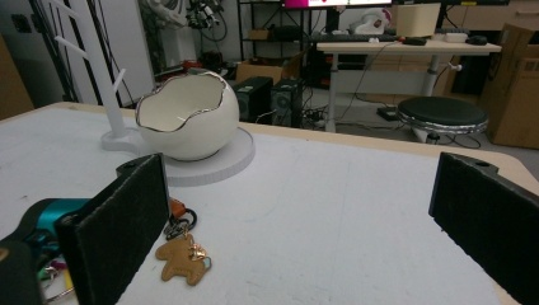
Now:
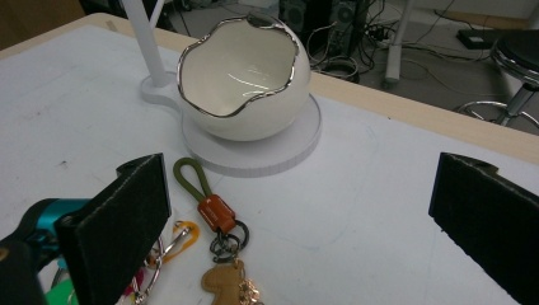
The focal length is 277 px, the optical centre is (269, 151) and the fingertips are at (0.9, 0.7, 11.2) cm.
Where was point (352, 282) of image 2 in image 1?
[283, 236]
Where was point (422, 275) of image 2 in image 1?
[336, 223]
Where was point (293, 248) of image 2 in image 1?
[234, 222]
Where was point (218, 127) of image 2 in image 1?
[169, 146]
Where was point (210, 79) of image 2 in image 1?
[162, 119]
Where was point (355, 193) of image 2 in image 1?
[282, 185]
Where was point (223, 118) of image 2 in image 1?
[172, 133]
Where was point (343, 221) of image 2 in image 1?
[274, 201]
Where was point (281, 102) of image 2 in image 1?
[216, 118]
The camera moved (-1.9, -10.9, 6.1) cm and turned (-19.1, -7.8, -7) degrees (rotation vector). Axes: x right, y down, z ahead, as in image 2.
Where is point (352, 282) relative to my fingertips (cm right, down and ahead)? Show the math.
Match in image 1: (283, 236)
Lens distortion: small
With the camera's turn undone = (283, 236) rotated by (19.1, 7.8, 7) degrees = (315, 145)
Parallax in y = 145 - 282 = -137 px
Pixels from centre = 145 - 151 = -6 px
Depth = (focal length * move down - pixels from centre * move ahead) / parallax = (277 * (-10.9) - (-6) * 6.1) / (-137) = (-3019.3 - (-36.6)) / (-137) = -2982.7 / (-137) = 21.8 cm
Right of the camera = (x - centre x) * depth / focal length = (352 - 269) * 21.8 / 277 = 6.5 cm
Down from the camera = (y - centre y) * depth / focal length = (282 - 151) * 21.8 / 277 = 10.3 cm
Offset = (right, down, depth) - fingertips = (6.5, 10.3, 21.8) - (0.9, 0.7, 11.2) = (5.6, 9.6, 10.6) cm
Between the fingers? no
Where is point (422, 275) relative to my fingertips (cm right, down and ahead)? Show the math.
Match in image 1: (336, 223)
Lens distortion: small
With the camera's turn undone = (336, 223) rotated by (19.1, 7.8, 7) degrees = (371, 140)
Parallax in y = 140 - 275 = -135 px
Pixels from centre = 140 - 151 = -11 px
Depth = (focal length * move down - pixels from centre * move ahead) / parallax = (277 * (-10.9) - (-11) * 6.1) / (-135) = (-3019.3 - (-67.1)) / (-135) = -2952.2 / (-135) = 21.9 cm
Right of the camera = (x - centre x) * depth / focal length = (422 - 269) * 21.9 / 277 = 12.1 cm
Down from the camera = (y - centre y) * depth / focal length = (275 - 151) * 21.9 / 277 = 9.8 cm
Offset = (right, down, depth) - fingertips = (12.1, 9.8, 21.9) - (0.9, 0.7, 11.2) = (11.2, 9.1, 10.7) cm
Between the fingers? no
